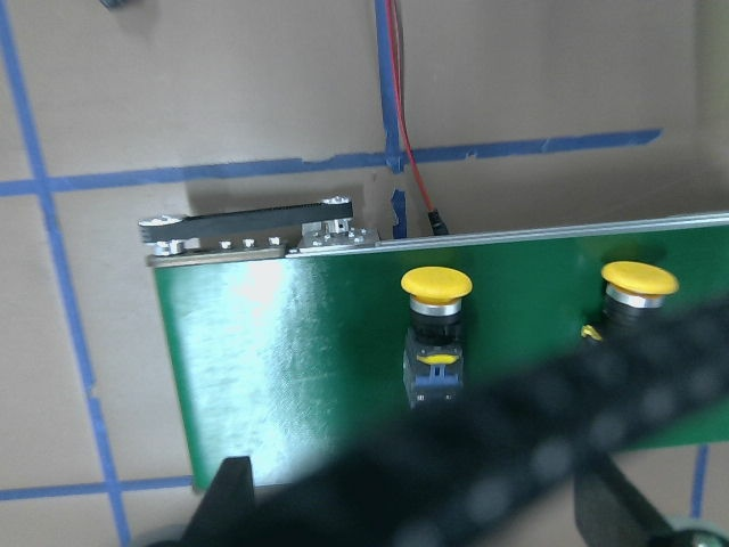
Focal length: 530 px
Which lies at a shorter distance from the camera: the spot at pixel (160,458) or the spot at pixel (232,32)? spot at pixel (232,32)
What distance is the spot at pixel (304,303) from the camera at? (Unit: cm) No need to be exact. 31
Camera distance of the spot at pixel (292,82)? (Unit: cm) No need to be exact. 35
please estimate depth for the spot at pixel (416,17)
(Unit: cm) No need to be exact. 34
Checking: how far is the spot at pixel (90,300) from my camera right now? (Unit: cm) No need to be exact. 38
